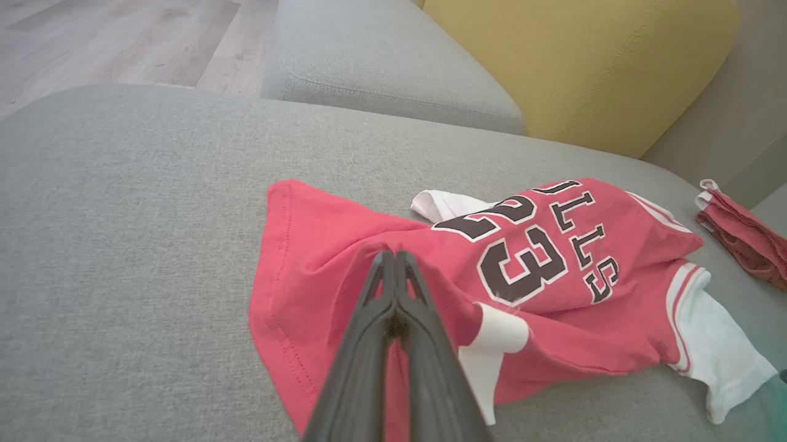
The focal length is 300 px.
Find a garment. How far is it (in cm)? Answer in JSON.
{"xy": [567, 286], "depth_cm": 21.1}
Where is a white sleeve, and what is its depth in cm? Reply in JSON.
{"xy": [722, 361], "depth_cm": 23.7}
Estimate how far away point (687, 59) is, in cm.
55.7
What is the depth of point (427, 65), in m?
0.642
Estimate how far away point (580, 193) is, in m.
0.267
